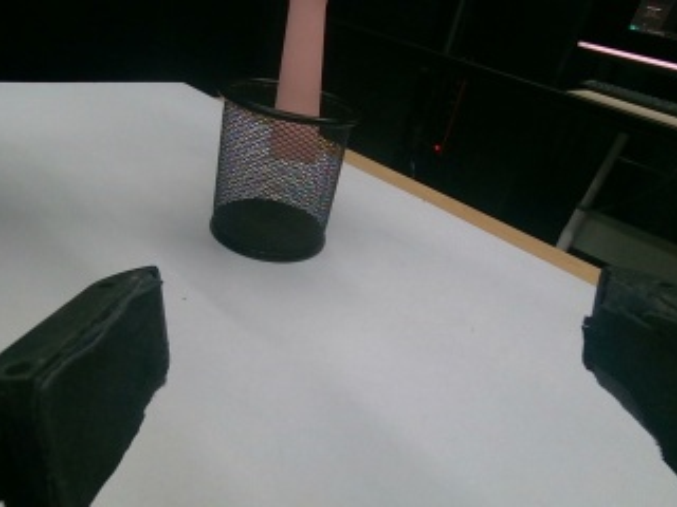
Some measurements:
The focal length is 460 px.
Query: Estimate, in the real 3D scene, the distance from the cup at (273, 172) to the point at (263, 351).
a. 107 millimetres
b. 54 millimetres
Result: a
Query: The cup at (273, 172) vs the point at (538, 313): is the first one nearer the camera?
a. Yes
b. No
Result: a
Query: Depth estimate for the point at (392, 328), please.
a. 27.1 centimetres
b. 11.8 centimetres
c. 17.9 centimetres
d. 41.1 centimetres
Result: a
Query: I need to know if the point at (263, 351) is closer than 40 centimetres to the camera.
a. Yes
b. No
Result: a
